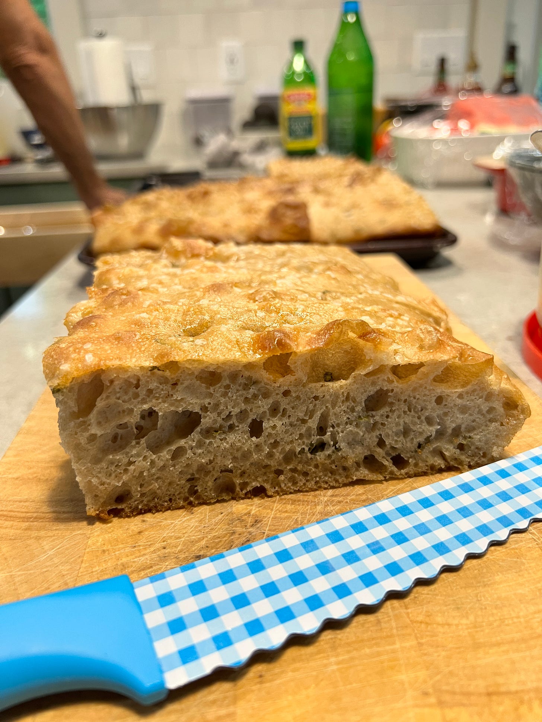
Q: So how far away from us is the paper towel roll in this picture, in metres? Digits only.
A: 2.43
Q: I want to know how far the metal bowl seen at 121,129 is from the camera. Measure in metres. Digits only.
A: 2.38
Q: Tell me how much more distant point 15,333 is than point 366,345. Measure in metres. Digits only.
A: 0.34
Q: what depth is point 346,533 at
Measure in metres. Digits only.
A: 1.04
